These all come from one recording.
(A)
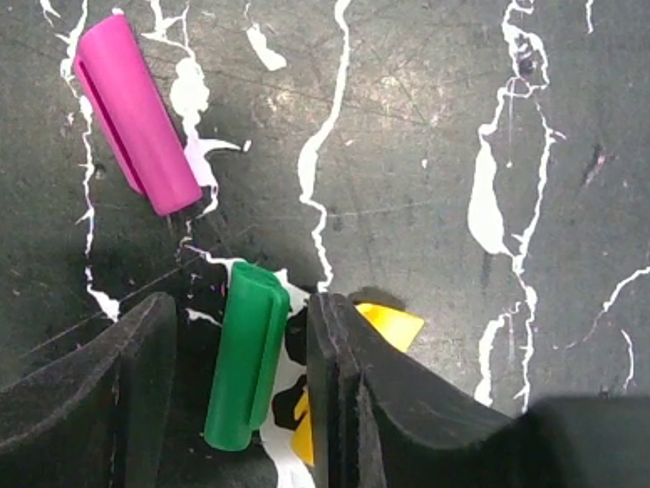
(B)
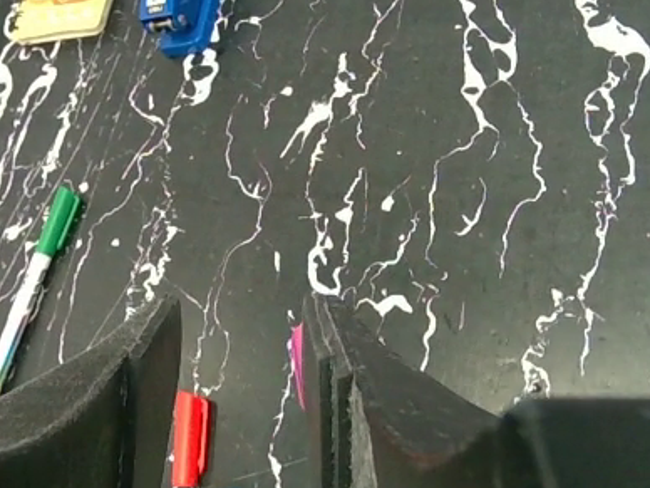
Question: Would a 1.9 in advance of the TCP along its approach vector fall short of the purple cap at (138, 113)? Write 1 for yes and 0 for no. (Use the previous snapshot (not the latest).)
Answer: 0

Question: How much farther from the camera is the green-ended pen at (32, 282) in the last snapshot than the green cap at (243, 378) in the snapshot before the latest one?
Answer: 8.8 in.

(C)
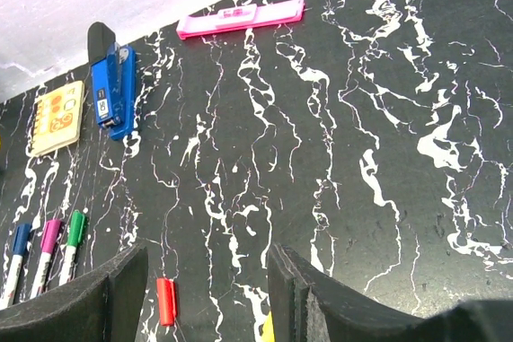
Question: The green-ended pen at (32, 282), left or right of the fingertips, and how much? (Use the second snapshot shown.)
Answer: Left 5.0 in.

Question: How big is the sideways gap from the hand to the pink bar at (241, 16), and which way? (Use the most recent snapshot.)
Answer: Right 1.2 in.

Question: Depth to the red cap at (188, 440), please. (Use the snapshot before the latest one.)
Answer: ~11.6 in.

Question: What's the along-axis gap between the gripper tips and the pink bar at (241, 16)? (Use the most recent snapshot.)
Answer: ~13.8 in.

